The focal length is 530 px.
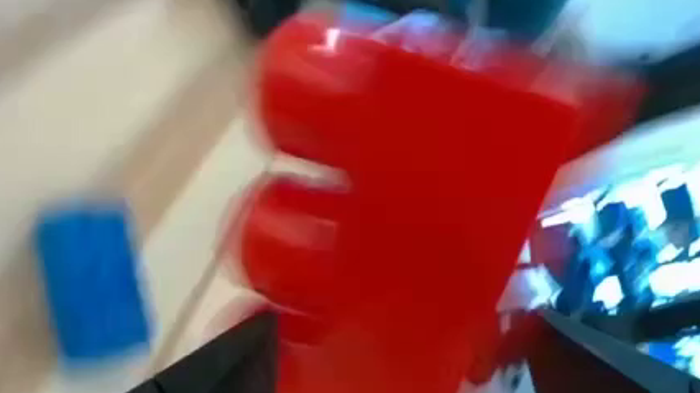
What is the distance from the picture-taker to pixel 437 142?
89 millimetres

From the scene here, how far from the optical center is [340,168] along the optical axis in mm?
93

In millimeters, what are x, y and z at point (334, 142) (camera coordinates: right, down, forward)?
(-3, -9, 92)

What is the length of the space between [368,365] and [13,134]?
8.02 inches

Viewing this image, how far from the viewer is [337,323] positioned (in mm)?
98

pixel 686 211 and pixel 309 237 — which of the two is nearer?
pixel 309 237

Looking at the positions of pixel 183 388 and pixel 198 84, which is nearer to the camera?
pixel 183 388

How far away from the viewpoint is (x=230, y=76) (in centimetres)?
38.2

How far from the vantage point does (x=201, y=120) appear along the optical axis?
339mm

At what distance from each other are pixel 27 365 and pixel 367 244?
17.6 cm

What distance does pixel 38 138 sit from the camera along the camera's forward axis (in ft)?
0.781

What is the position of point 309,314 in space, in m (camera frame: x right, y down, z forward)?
(-0.008, 0.022, 0.099)

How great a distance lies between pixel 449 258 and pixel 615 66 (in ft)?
1.160

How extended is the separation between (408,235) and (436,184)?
0.010 metres

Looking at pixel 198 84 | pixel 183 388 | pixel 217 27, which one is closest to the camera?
pixel 183 388

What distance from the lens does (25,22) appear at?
0.830 feet

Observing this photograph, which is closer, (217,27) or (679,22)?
(217,27)

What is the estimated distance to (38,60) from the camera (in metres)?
0.252

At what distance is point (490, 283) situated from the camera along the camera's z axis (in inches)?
3.61

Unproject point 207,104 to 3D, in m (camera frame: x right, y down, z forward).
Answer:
(-0.091, -0.059, 0.349)

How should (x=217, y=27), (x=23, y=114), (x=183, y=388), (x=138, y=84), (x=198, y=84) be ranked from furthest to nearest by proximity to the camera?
(x=217, y=27), (x=198, y=84), (x=138, y=84), (x=23, y=114), (x=183, y=388)

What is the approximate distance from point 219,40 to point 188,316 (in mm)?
203

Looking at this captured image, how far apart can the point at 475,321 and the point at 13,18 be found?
254mm
